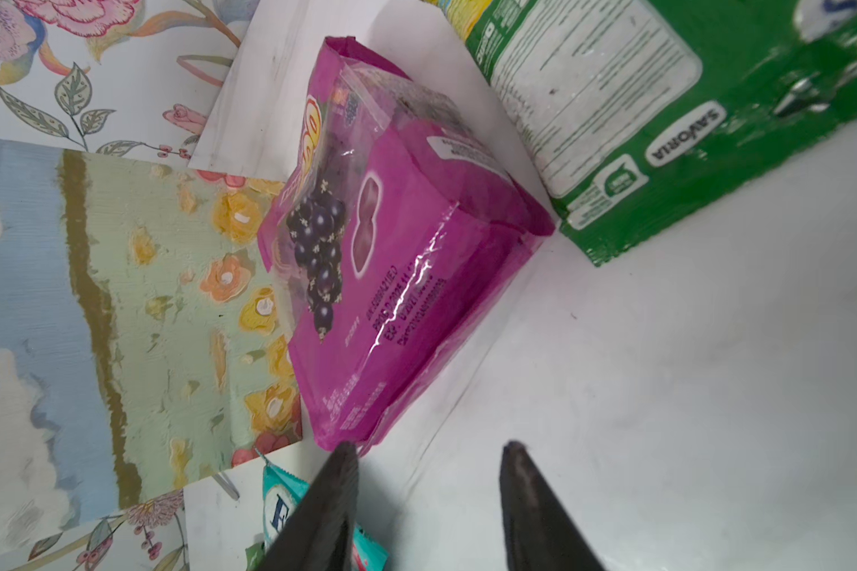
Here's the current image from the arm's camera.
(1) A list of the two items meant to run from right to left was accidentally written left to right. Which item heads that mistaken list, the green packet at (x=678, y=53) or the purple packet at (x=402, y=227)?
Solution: The purple packet.
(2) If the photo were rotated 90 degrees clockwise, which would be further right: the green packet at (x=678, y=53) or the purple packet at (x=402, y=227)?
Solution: The green packet.
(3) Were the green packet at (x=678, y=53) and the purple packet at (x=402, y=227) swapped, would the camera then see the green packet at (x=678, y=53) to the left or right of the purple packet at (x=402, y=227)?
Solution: Left.
